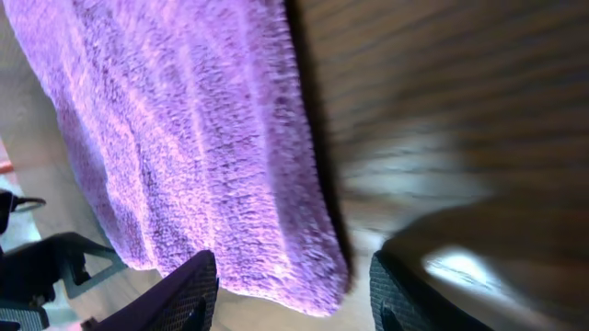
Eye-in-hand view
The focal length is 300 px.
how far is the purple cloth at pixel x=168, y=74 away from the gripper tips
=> 10.6 cm
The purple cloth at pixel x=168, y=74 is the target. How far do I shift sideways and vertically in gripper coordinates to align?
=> left 5.8 cm, up 5.1 cm
